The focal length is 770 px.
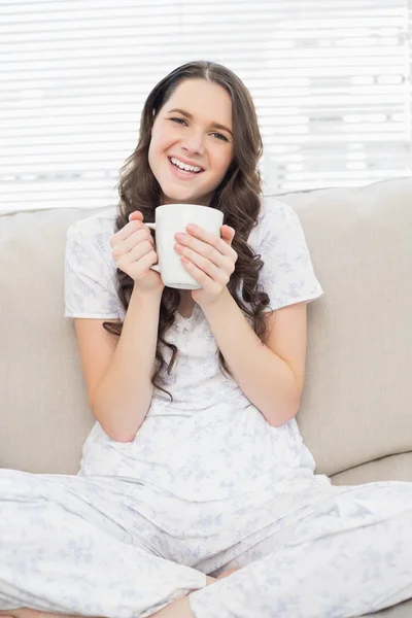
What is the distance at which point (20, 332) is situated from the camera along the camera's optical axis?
4.78ft

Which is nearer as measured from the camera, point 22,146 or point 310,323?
point 310,323

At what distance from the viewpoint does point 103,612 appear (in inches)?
39.8

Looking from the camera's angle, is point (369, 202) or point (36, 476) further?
point (369, 202)

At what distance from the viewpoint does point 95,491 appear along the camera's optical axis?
4.15ft

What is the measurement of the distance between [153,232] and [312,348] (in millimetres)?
379

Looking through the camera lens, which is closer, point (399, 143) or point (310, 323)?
point (310, 323)

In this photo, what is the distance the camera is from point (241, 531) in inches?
48.3

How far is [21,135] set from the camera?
2.19 meters

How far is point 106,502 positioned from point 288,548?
13.4 inches

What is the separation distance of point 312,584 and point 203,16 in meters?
1.64

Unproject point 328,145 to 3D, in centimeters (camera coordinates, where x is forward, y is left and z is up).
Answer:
(215, -34, 45)

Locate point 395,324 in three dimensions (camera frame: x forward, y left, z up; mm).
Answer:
(1446, -354, -30)

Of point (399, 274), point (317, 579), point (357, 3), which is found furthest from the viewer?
point (357, 3)

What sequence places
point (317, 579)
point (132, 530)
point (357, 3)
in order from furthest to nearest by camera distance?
point (357, 3), point (132, 530), point (317, 579)

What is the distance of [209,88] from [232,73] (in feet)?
0.18

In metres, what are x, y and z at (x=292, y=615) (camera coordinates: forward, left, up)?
(1.01, -0.11, -0.40)

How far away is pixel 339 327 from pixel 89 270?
0.48m

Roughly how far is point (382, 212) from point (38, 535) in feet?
2.88

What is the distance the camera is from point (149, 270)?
1.26 metres

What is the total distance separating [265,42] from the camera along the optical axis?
6.98 feet

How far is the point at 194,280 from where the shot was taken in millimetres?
1127

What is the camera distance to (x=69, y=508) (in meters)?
1.14
